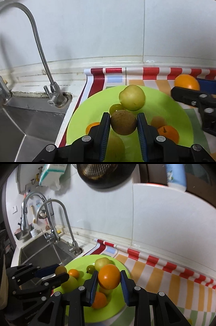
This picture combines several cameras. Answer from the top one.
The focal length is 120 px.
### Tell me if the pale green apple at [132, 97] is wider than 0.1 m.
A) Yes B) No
B) No

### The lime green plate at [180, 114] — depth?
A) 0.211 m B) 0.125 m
A) 0.211 m

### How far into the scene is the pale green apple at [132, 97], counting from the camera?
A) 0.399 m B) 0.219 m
B) 0.219 m

